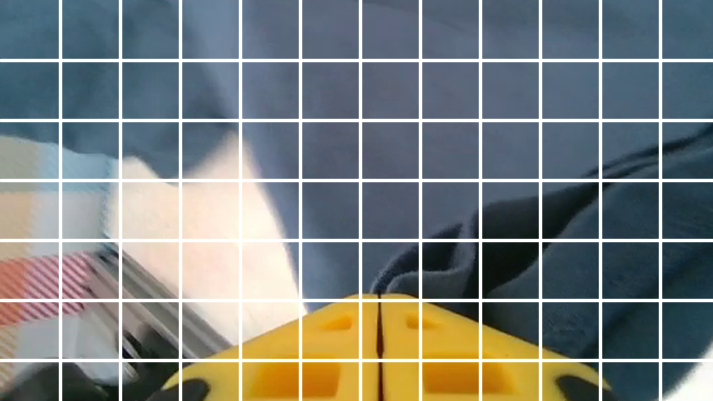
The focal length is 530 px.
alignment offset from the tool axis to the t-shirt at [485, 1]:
6.1cm to the right, then 0.4cm up
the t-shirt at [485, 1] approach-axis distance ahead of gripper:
22.5cm
